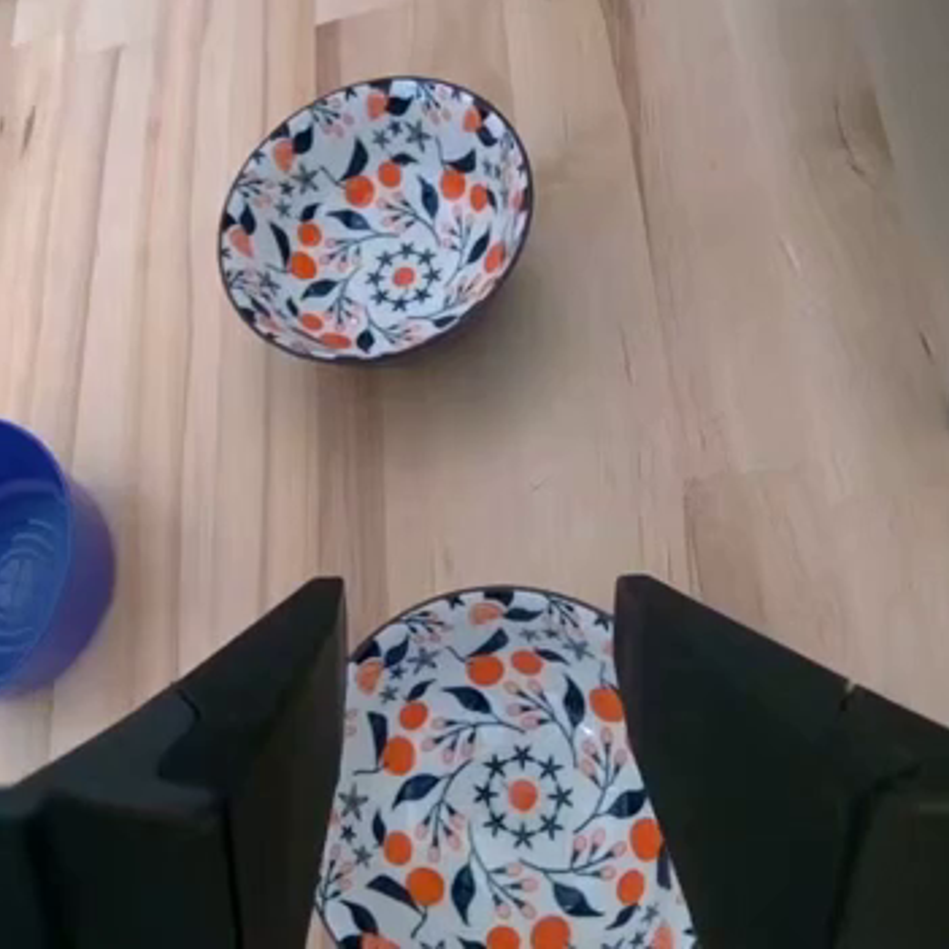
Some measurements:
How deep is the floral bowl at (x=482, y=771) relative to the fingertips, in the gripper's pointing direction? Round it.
about 14 cm

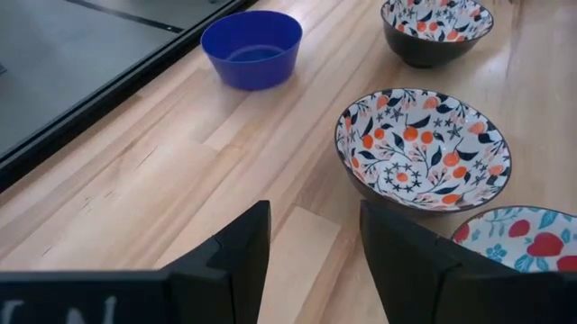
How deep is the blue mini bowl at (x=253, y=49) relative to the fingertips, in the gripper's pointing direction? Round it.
about 33 cm

